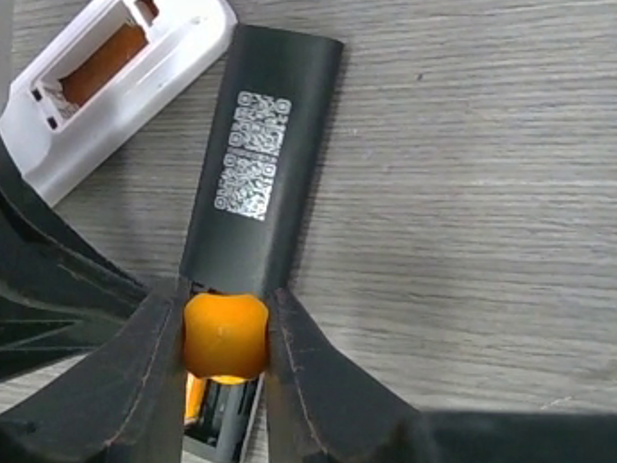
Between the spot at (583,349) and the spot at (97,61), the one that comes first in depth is the spot at (583,349).
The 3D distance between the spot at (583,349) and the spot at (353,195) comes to 8.3 cm.
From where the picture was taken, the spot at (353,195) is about 23.5 cm away.
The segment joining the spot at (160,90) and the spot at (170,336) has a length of 15.1 cm.
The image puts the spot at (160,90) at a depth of 24.2 cm.
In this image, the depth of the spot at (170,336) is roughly 11.0 cm.
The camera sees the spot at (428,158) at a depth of 22.7 cm.
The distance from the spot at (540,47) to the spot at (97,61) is 15.6 cm.
